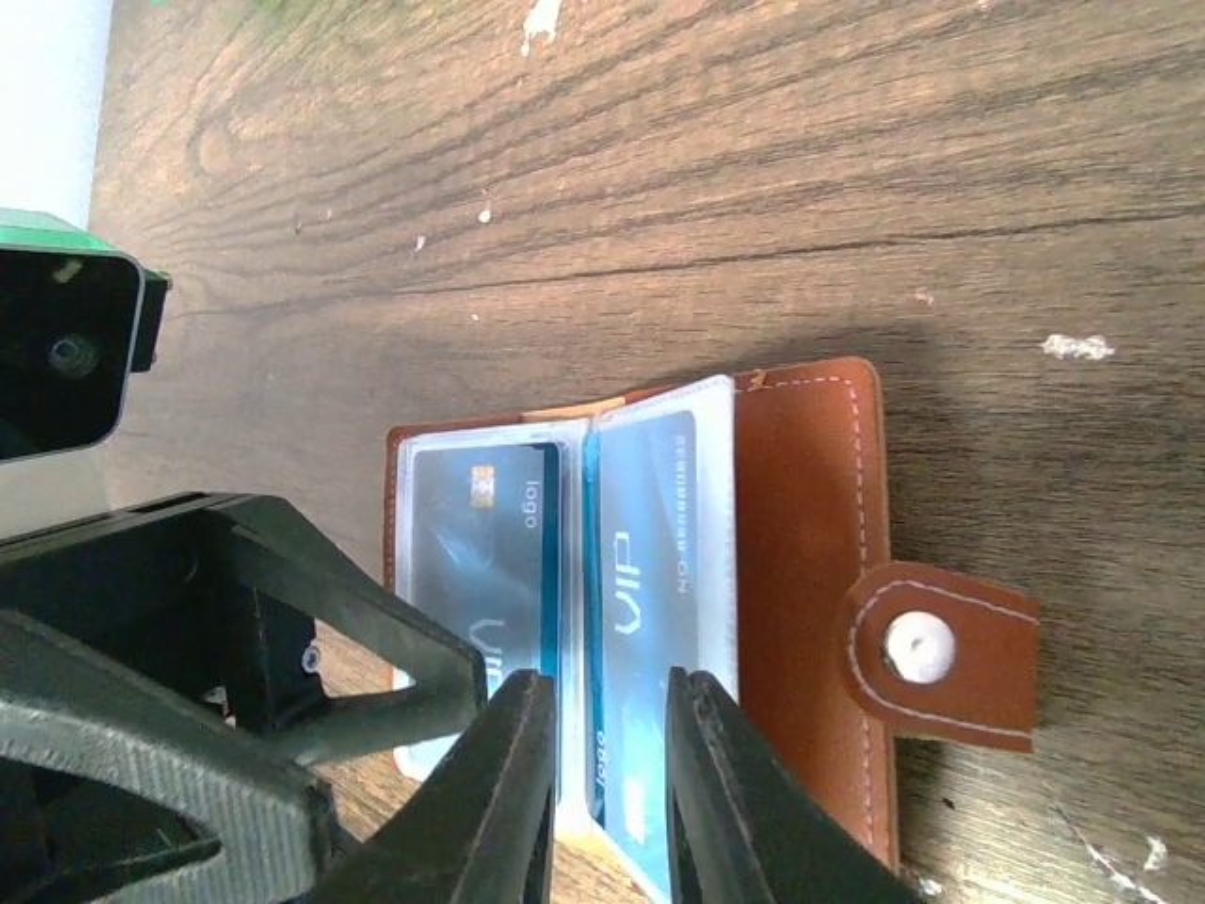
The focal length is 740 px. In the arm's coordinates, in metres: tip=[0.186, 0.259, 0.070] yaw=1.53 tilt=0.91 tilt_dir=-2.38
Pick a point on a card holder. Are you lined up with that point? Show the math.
Card holder: at (821, 592)
Going straight down, the gripper lands at: (771, 679)
Offset right in the image ≈ 0.010 m
Offset up in the image ≈ 0.014 m
Image right, in the arm's axes = (cos(yaw), sin(yaw)) = (cos(1.53), sin(1.53)) = (0.041, 0.999)
Image up, in the arm's axes = (-sin(yaw), cos(yaw)) = (-0.999, 0.041)
Move = offset right × image right + offset up × image up = 0.010 × (0.041, 0.999) + 0.014 × (-0.999, 0.041) = (-0.014, 0.011) m
New position = tip + move = (0.186, 0.259) + (-0.014, 0.011) = (0.172, 0.270) m
Length of the move = √((-0.014)² + 0.011²) = 0.018 m
Lined up (within 0.02 m)? 0.018 < 0.02, so yes
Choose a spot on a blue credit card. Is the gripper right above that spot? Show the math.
Blue credit card: at (642, 494)
Going straight down, the gripper lands at: (771, 679)
Offset right in the image ≈ -0.022 m
Offset up in the image ≈ 0.032 m
Image right, in the arm's axes = (cos(yaw), sin(yaw)) = (cos(1.53), sin(1.53)) = (0.041, 0.999)
Image up, in the arm's axes = (-sin(yaw), cos(yaw)) = (-0.999, 0.041)
Move = offset right × image right + offset up × image up = -0.022 × (0.041, 0.999) + 0.032 × (-0.999, 0.041) = (-0.033, -0.021) m
New position = tip + move = (0.186, 0.259) + (-0.033, -0.021) = (0.153, 0.238) m
Length of the move = √((-0.033)² + (-0.021)²) = 0.039 m
Lined up (within 0.02 m)? 0.039 ≥ 0.02, so no
